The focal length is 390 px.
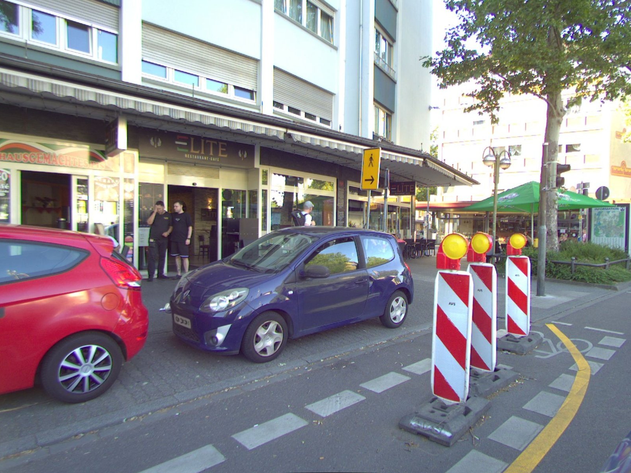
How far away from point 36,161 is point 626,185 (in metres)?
36.1

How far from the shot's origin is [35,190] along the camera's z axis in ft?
41.1

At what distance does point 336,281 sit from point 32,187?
11734mm

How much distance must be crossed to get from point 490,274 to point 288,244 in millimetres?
2488

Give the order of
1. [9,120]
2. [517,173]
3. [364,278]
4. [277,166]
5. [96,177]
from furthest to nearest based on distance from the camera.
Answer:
[517,173] → [277,166] → [96,177] → [9,120] → [364,278]

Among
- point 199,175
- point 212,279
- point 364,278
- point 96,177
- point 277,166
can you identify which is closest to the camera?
point 212,279

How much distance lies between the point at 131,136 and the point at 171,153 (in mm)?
905

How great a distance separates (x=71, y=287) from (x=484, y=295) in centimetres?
781

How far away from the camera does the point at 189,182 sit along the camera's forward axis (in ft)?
34.5

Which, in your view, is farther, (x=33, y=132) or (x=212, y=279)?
(x=33, y=132)

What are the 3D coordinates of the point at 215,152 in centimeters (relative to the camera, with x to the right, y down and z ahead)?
(-255, -207, 1015)

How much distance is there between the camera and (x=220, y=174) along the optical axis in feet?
36.3

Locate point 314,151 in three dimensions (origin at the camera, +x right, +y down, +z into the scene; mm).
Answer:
(-28, -2510, 11971)

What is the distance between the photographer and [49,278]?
3.28 meters

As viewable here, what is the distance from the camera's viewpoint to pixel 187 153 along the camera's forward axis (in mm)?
9685

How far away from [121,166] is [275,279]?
6.12 metres

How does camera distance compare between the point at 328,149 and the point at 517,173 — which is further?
the point at 517,173

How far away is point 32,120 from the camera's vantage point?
25.6 ft

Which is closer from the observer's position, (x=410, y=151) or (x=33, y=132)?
(x=33, y=132)

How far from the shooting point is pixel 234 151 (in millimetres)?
10498

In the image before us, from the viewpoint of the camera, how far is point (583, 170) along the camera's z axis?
28.8 meters

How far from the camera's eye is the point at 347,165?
14.3 m

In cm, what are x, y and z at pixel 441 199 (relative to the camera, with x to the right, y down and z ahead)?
(1063, -298, 3246)
